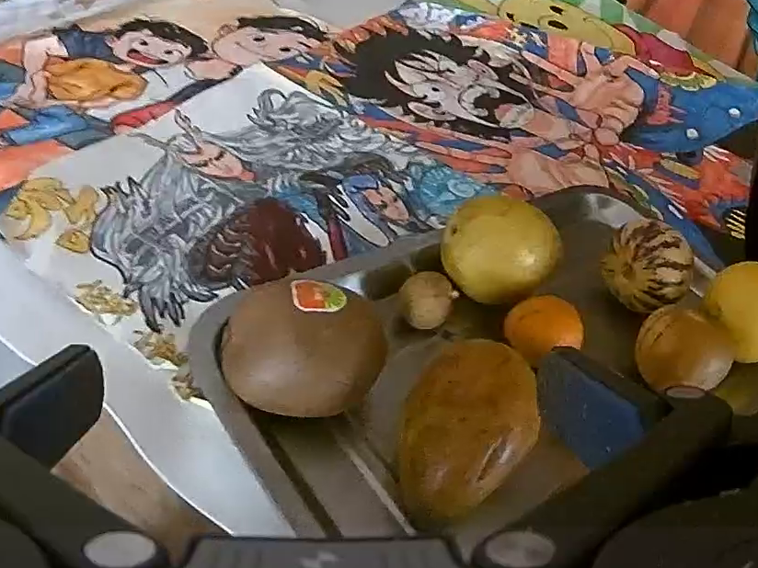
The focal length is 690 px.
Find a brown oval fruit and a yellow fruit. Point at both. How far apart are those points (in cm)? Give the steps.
Brown oval fruit: pixel (302, 343), depth ≈ 24.9 cm
Yellow fruit: pixel (500, 247), depth ≈ 31.8 cm
Difference in the image plane ≈ 9.7 cm
Depth difference = 31.8 - 24.9 = 6.9 cm
Total distance = √(difference in the image plane² + depth difference²) = √(9.7² + 6.9²) = 11.9 cm
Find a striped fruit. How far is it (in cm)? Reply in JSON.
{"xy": [648, 260], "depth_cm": 32.4}
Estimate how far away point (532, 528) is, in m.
0.061
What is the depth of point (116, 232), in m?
0.332
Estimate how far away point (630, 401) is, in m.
0.100
